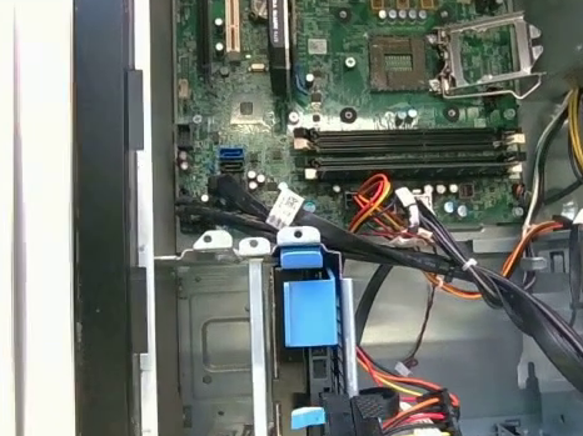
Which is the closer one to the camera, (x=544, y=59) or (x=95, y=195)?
(x=95, y=195)

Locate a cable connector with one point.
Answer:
(428, 434)

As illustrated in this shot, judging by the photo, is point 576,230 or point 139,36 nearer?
point 139,36

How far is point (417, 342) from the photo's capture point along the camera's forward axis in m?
0.35

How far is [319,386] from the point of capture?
19.9cm

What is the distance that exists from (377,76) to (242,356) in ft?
0.72

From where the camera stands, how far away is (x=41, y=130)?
365 millimetres

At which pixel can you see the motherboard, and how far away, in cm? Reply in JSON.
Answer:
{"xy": [360, 48], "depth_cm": 35.6}

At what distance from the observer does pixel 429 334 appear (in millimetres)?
353

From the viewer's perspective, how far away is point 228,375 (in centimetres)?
34.4

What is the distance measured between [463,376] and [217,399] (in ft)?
0.58

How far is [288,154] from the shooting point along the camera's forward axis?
0.35 metres

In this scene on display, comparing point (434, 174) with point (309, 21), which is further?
point (309, 21)

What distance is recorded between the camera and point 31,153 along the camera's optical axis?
0.36 metres

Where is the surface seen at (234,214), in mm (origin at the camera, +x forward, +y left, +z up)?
(291, 33, 2)

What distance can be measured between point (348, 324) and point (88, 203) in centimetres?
11.0

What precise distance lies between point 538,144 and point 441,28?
109mm

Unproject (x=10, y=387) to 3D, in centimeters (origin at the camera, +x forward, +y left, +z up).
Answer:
(34.6, 19.2, -11.7)

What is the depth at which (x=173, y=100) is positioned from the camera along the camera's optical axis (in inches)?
13.80
